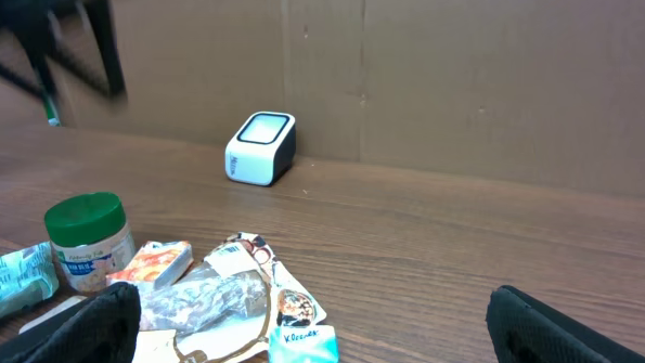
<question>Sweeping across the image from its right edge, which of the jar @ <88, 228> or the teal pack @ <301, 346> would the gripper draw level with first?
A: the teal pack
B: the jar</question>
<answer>A</answer>
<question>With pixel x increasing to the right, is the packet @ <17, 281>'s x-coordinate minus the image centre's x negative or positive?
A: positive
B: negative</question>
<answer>B</answer>
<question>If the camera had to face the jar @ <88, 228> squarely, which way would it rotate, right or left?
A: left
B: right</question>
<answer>A</answer>
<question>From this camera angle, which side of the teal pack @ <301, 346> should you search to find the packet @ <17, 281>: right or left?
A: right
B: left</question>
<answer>B</answer>
